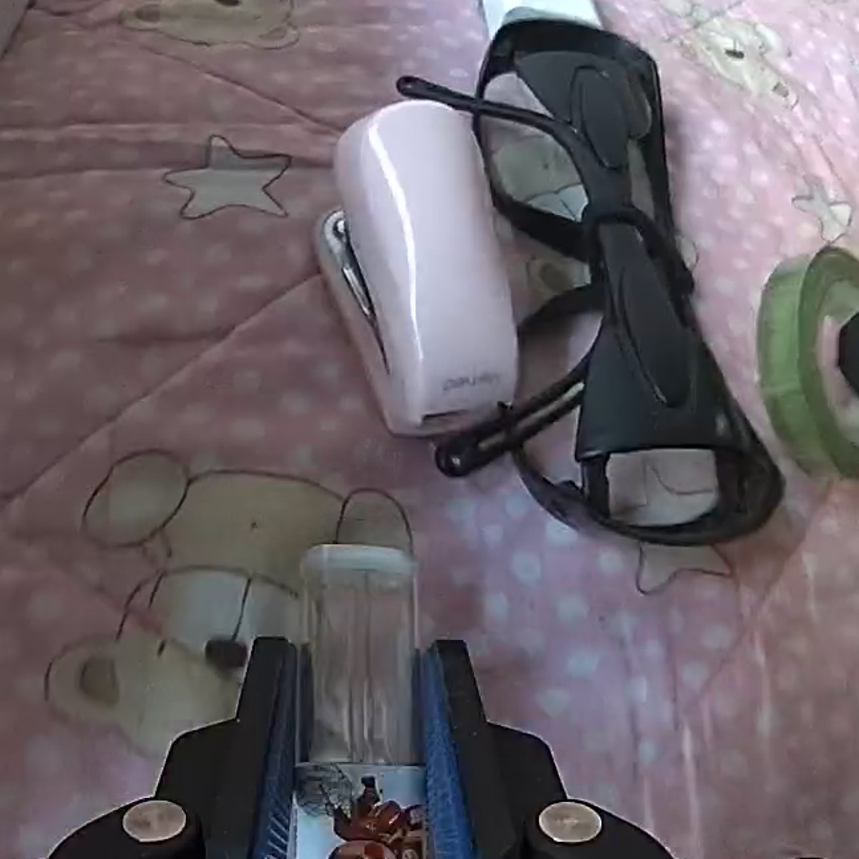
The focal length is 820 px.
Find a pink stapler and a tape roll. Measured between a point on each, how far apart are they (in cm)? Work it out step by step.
Pink stapler: at (410, 258), depth ~ 13.2 cm
Tape roll: at (830, 432), depth ~ 14.0 cm
Gap across the image ~ 8.8 cm
Depth gap = 14.0 - 13.2 = 0.8 cm
Distance = sqrt(gap across the image**2 + depth gap**2) = sqrt(8.8**2 + 0.8**2) = 8.8 cm
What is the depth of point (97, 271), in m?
0.164
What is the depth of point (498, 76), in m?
0.199
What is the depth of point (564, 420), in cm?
15.4
